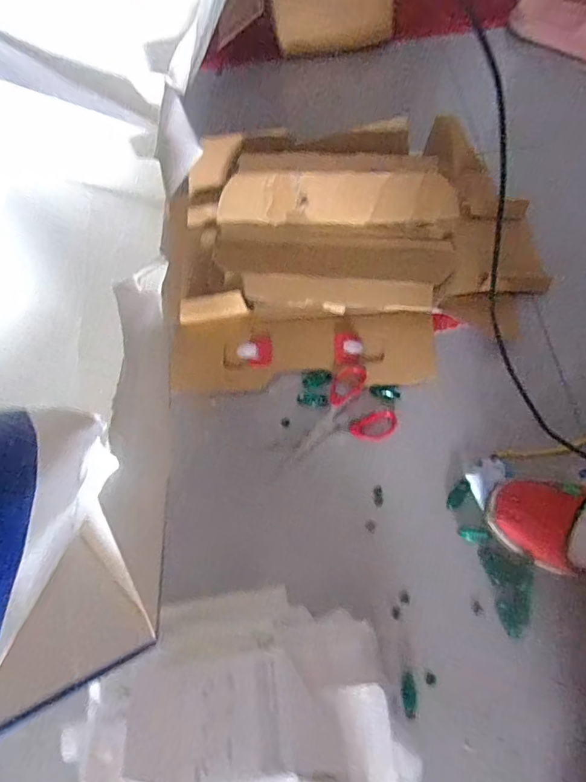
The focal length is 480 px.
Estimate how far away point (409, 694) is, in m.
0.446
